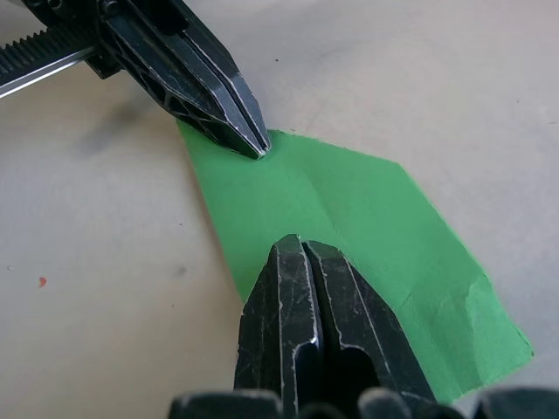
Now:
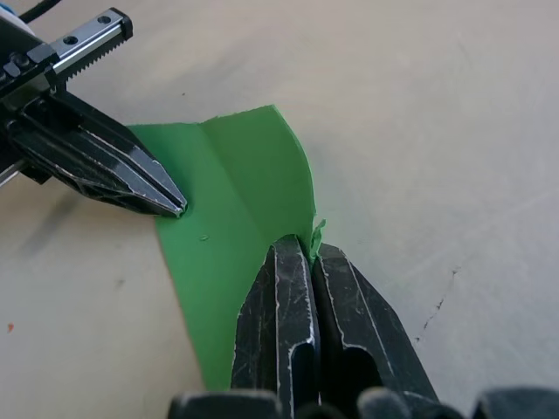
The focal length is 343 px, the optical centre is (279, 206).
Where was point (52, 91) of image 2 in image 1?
out of view
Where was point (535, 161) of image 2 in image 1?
out of view
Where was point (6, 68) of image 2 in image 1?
out of view
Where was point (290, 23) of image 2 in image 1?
out of view
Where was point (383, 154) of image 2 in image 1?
[456, 160]
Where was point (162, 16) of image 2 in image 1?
out of view
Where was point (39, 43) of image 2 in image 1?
out of view
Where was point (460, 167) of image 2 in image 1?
[535, 197]
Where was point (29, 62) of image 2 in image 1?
out of view
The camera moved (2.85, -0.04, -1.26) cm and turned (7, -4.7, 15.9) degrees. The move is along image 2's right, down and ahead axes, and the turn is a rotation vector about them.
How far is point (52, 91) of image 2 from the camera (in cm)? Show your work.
In image 1: out of view, so can't triangulate
Depth by eye ≈ 13.9 cm
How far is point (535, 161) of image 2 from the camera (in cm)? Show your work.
In image 1: out of view, so can't triangulate
Depth by eye ≈ 11.2 cm
